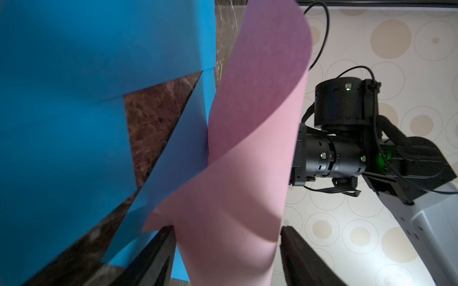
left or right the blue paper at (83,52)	left
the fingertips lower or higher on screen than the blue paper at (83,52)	lower
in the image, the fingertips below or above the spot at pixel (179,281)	above
